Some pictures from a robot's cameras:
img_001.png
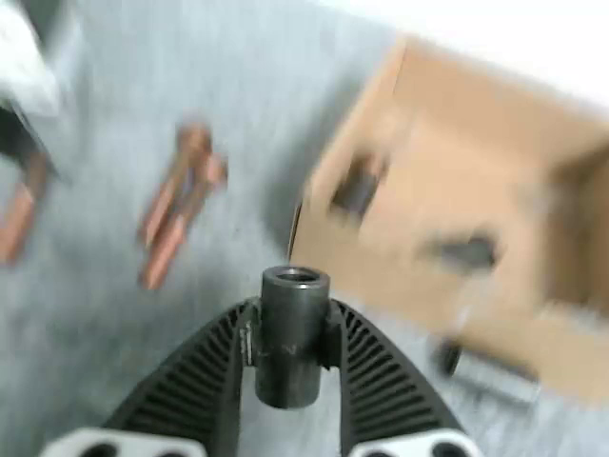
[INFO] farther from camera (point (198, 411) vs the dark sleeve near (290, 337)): the dark sleeve near (290, 337)
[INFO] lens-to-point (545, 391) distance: 195 mm
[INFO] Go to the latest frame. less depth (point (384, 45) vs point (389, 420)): point (389, 420)
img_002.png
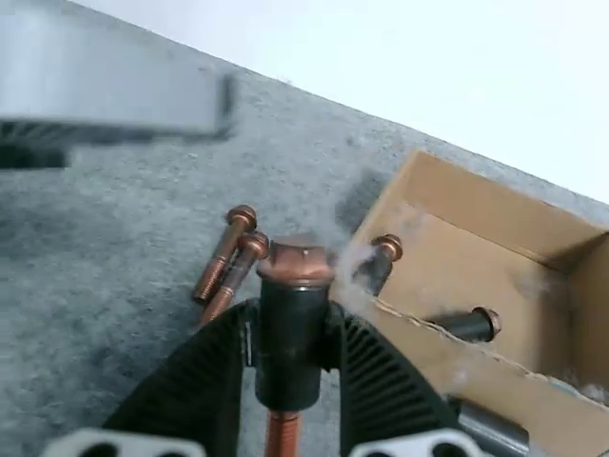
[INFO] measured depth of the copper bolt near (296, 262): 113 mm
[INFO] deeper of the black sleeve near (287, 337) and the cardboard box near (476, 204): the cardboard box
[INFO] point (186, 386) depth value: 89 mm
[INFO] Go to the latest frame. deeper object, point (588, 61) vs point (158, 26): point (158, 26)
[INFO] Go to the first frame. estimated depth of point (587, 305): 231 mm
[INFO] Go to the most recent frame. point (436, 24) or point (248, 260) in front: point (248, 260)
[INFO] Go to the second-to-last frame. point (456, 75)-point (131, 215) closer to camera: point (131, 215)
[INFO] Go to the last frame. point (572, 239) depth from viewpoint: 324 mm
